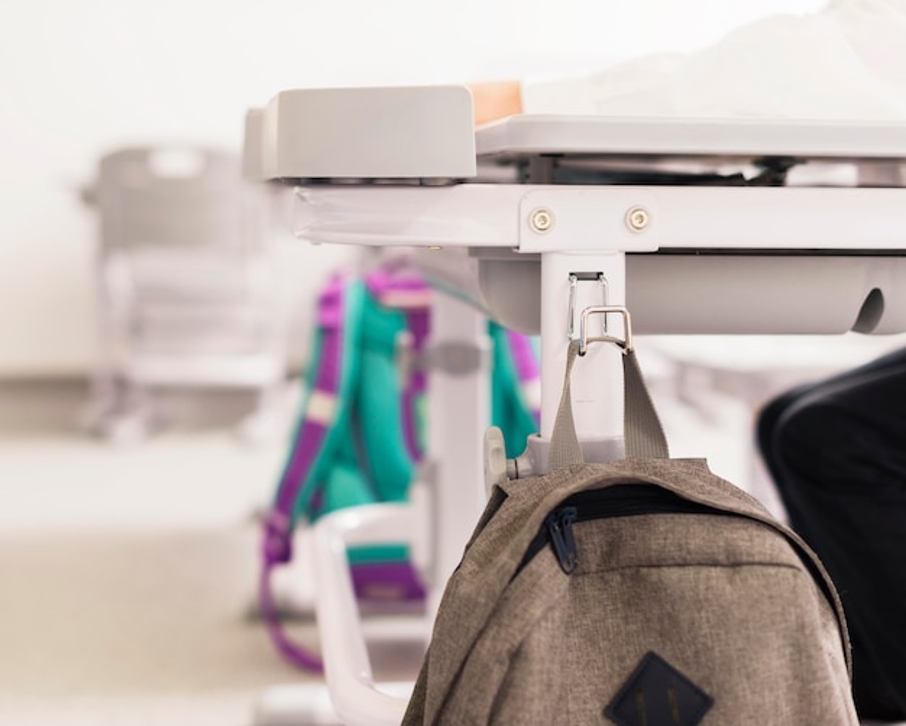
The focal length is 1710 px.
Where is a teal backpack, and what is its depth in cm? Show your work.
Pixel: (372, 428)
Endpoints: (282, 654), (427, 287)
Size in pixels = sqrt((427 - 282)^2 + (654 - 287)^2) = 395 px
Real size: about 52.6 cm
Distance = focal length * real size / size in pixels = 1710 * 52.6 / 395 = 227.7 cm
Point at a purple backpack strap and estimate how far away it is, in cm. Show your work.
Pixel: (301, 467)
Endpoints: (278, 650), (336, 276)
Size in pixels = sqrt((336 - 278)^2 + (650 - 276)^2) = 378 px
Real size: about 49.7 cm
Distance = focal length * real size / size in pixels = 1710 * 49.7 / 378 = 224.8 cm
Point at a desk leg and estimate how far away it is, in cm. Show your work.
Pixel: (456, 434)
Endpoints: (436, 611), (459, 301)
Size in pixels = sqrt((459 - 436)^2 + (611 - 301)^2) = 311 px
Real size: about 34.9 cm
Distance = focal length * real size / size in pixels = 1710 * 34.9 / 311 = 191.9 cm
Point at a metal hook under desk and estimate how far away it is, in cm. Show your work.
Pixel: (573, 294)
Endpoints: (570, 339), (592, 272)
Size in pixels = sqrt((592 - 570)^2 + (339 - 272)^2) = 71 px
Real size: about 5.3 cm
Distance = focal length * real size / size in pixels = 1710 * 5.3 / 71 = 127.6 cm
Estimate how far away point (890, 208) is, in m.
1.314
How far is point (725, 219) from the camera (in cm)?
130.3
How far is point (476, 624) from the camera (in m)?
1.203
